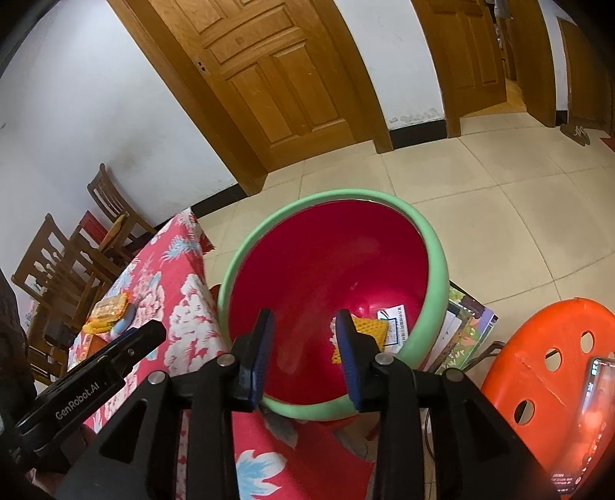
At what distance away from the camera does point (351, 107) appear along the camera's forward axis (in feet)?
3.956

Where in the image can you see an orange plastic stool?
(553,369)

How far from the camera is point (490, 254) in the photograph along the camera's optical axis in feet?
2.036

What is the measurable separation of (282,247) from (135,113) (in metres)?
1.570

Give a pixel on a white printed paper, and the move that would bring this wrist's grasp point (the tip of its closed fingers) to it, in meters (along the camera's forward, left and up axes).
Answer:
(397, 323), offset (0.237, -0.154, -0.079)

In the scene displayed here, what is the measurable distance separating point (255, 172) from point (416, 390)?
1611 millimetres

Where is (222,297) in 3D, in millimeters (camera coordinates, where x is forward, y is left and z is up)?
(270, 100, -51)

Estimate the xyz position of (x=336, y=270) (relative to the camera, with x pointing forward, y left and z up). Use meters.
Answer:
(0.366, -0.047, -0.024)

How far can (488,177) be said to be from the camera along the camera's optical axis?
0.791 meters

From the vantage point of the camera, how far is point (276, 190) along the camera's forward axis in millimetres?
1440

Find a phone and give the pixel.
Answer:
(594,419)

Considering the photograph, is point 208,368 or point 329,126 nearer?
point 208,368

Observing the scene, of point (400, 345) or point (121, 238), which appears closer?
point (400, 345)

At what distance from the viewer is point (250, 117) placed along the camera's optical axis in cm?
130.7

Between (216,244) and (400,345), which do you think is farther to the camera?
(216,244)

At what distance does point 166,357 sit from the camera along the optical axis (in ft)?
0.675

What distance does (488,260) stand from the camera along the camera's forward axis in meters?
0.613

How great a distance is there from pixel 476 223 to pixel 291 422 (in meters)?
0.883

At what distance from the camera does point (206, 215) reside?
67.47 inches

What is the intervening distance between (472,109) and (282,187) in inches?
57.36

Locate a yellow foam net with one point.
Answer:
(370, 328)
